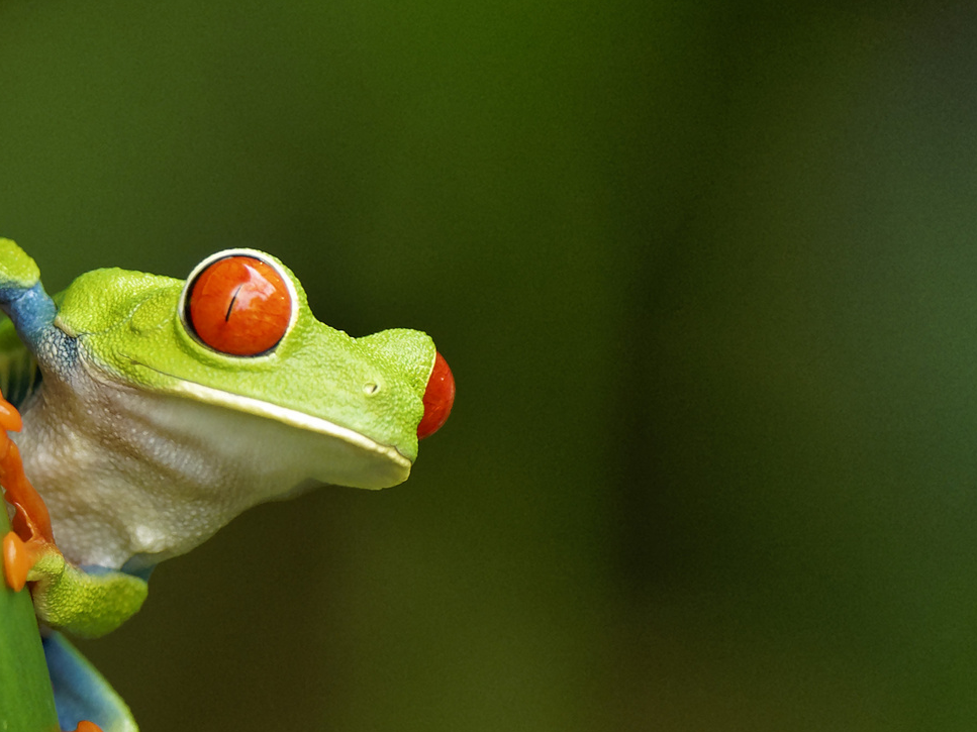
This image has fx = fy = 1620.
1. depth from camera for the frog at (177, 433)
10 cm
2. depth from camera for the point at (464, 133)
14 cm
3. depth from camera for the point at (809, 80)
13 cm
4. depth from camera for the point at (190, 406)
9 cm
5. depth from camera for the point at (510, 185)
14 cm
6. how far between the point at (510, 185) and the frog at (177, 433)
5 cm
